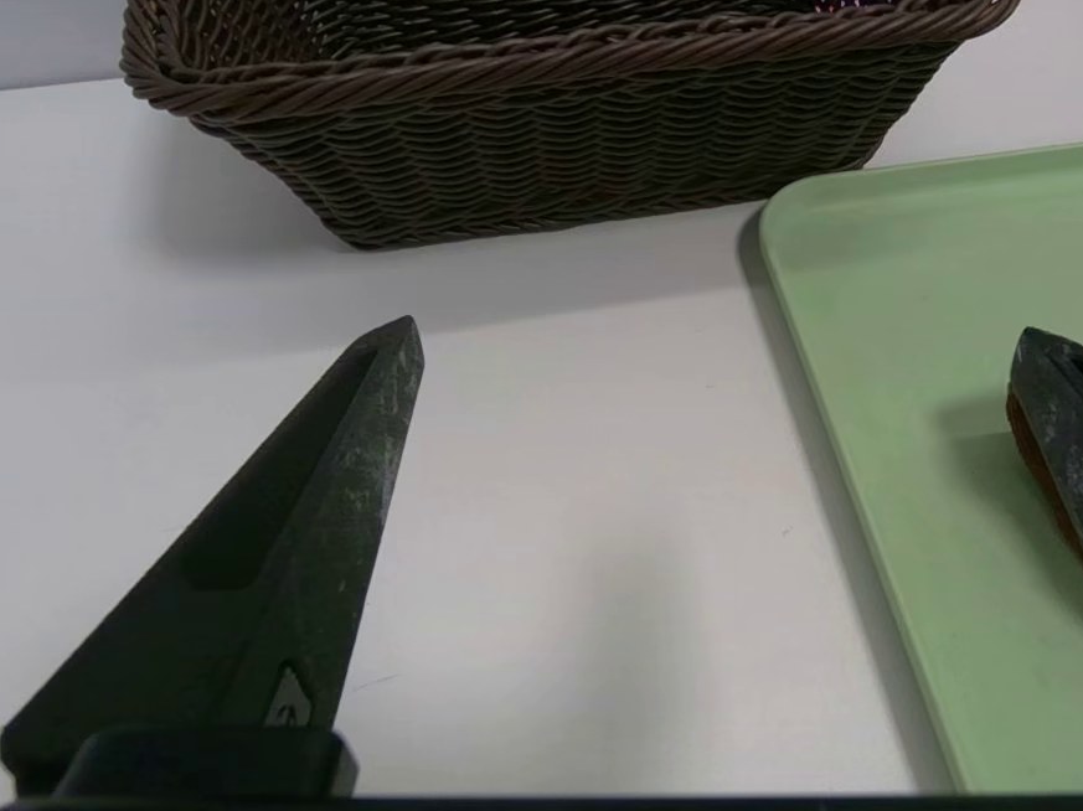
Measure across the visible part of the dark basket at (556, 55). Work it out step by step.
Physical span ≈ 26.4 cm
Edge pixels: (128, 84), (924, 84)
Span in the image = 924 - 128 = 796 px
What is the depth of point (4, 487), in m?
0.268
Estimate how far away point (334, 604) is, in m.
0.087
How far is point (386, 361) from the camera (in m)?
0.109
